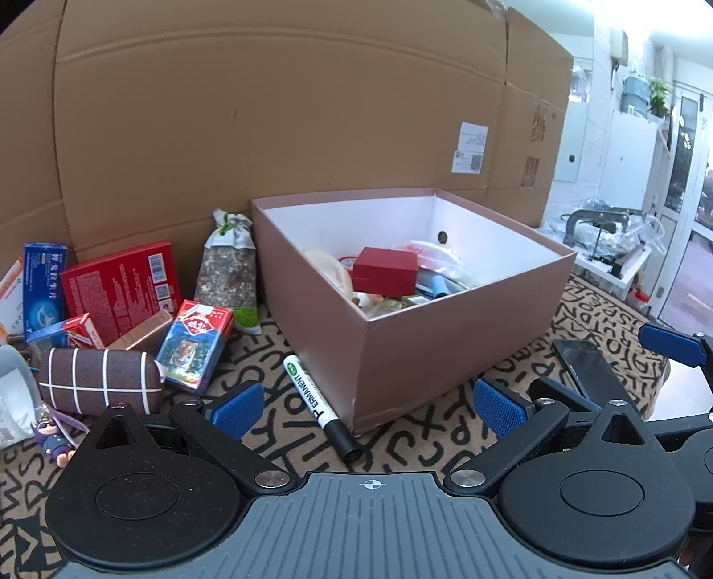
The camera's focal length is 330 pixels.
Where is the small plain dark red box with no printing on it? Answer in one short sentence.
It is inside the large open box with white inner walls, on top of other items.
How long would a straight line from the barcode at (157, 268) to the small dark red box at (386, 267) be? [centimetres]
~24.9 cm
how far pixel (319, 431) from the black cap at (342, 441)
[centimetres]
~2.9 cm
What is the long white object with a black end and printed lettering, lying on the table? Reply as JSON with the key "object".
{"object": "marker pen"}
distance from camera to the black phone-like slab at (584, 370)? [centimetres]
~33.0 cm
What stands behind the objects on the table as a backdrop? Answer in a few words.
Large brown cardboard panels
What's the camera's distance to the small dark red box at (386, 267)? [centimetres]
~35.5 cm
